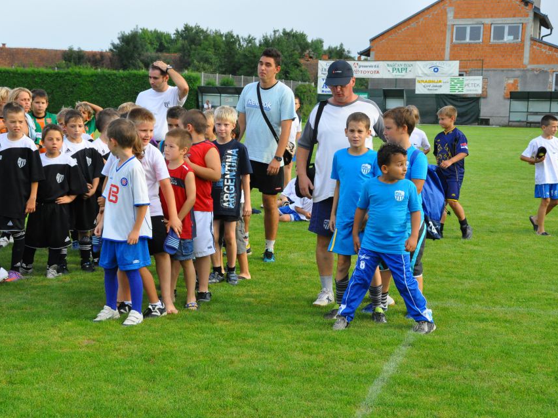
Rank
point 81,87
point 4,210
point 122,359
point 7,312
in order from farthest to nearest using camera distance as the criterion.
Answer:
point 81,87 → point 4,210 → point 7,312 → point 122,359

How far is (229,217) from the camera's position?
6448 millimetres

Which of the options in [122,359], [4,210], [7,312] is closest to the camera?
[122,359]

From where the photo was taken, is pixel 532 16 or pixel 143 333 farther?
pixel 532 16

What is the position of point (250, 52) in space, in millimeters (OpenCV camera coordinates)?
(-2769, -15000, 61503)

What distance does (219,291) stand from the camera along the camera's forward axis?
6.35 meters

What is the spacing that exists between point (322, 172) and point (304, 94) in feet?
134

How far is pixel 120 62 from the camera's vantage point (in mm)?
68929

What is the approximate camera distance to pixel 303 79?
58.8 m

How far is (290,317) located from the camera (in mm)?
5478

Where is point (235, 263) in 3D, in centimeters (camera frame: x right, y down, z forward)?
(-46, 56, 667)

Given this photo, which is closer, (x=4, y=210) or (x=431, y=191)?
(x=431, y=191)

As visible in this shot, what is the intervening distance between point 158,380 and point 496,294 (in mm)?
3686

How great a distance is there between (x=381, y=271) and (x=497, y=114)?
4403cm

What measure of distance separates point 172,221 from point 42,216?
2188mm

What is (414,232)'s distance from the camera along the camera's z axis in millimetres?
5021

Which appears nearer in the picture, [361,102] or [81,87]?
[361,102]

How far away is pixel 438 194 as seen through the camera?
5587mm

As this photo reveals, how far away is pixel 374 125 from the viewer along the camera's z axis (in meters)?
5.74

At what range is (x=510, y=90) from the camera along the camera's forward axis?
47831 mm

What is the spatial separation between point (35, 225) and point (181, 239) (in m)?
2.10

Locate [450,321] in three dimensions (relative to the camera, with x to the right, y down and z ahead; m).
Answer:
(1.44, 0.94, 5.40)

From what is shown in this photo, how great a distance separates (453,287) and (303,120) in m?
34.2
